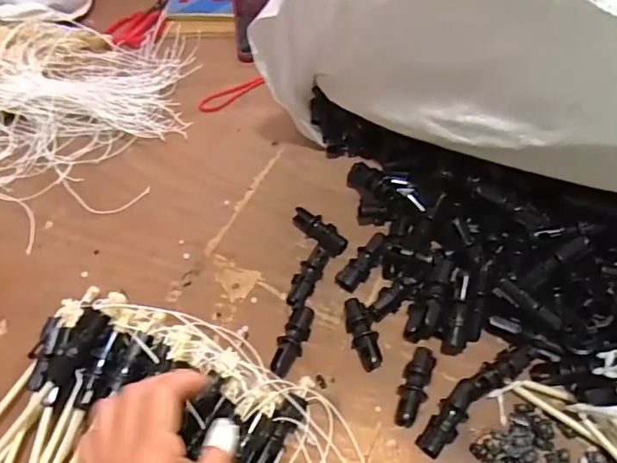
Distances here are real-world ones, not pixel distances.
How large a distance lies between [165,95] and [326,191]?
262 mm

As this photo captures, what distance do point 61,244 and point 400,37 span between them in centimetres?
41.1

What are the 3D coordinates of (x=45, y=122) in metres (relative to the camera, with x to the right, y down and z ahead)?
(-0.326, -0.135, 0.663)

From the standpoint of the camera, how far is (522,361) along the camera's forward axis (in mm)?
438

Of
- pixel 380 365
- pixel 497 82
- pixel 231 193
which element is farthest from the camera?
pixel 231 193

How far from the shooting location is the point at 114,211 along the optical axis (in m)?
0.598

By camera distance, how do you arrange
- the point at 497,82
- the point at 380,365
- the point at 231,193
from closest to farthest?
the point at 497,82, the point at 380,365, the point at 231,193

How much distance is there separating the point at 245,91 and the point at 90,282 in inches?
12.11

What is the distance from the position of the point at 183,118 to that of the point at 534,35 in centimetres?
43.2

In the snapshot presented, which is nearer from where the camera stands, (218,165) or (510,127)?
(510,127)

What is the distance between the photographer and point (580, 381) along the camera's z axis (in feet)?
1.388

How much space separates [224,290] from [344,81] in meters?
0.243

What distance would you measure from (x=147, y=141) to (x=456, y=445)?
0.476 m

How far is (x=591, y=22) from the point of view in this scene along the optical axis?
34.3cm

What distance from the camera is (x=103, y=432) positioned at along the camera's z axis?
1.062 ft

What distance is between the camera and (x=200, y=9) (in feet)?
2.558

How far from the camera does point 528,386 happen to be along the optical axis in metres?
0.440

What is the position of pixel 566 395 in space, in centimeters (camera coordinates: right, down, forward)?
(21.1, 13.4, 42.9)

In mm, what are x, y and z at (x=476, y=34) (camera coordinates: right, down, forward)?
(129, -152, 405)

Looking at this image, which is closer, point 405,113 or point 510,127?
point 510,127

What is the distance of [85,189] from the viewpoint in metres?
0.618

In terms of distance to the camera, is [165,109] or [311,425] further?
[165,109]

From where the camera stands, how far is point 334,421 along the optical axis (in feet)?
1.435
